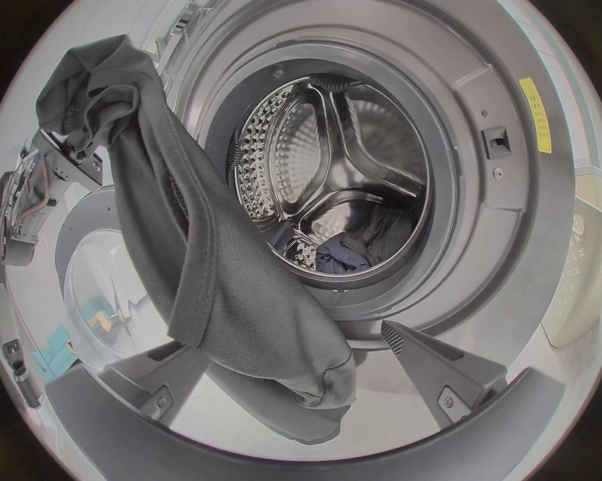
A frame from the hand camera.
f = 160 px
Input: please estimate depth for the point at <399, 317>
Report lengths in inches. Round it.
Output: 6 in.
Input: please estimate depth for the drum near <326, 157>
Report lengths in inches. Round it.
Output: 15 in.
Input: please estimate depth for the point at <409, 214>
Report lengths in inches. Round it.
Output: 9 in.
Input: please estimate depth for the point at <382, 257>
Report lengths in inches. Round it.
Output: 10 in.
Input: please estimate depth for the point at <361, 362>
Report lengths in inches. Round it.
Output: 9 in.
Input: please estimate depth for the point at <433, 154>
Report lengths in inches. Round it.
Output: 3 in.
